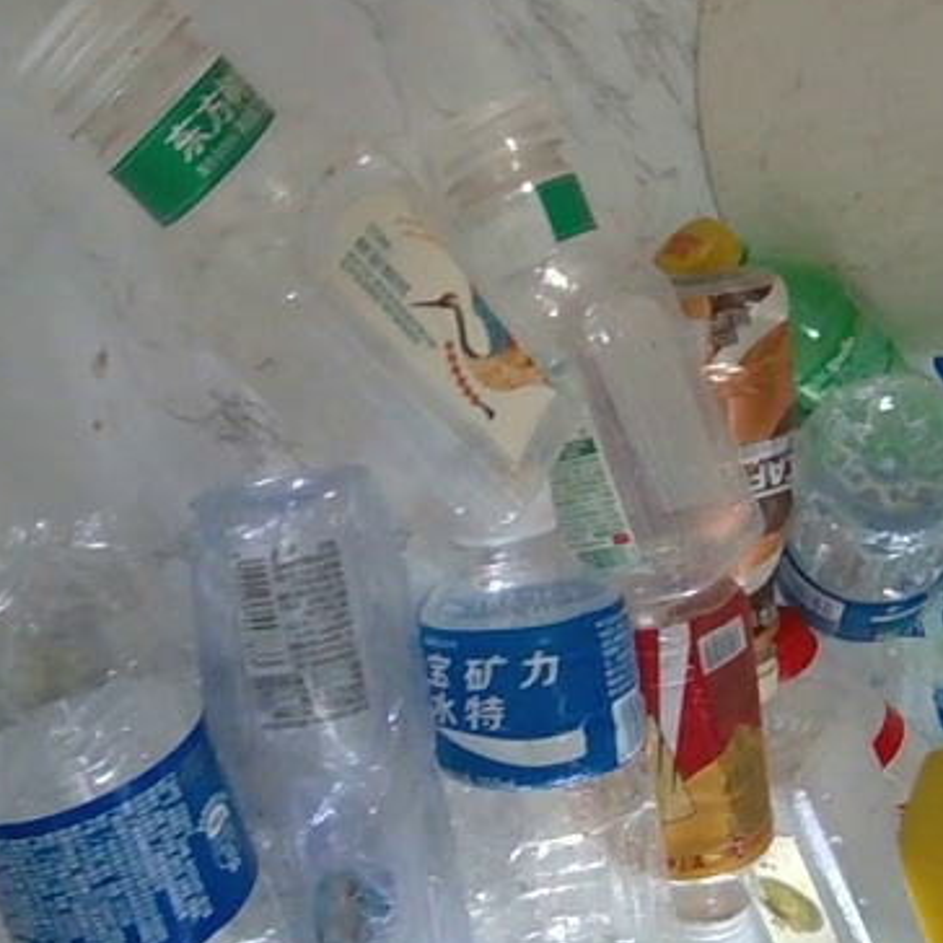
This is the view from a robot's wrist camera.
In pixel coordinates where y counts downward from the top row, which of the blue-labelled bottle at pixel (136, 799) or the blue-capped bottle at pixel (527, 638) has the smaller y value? the blue-capped bottle
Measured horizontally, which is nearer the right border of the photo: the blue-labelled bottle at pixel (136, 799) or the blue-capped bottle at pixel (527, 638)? the blue-capped bottle
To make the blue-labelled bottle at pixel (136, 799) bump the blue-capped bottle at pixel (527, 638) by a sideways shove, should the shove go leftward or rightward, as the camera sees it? rightward
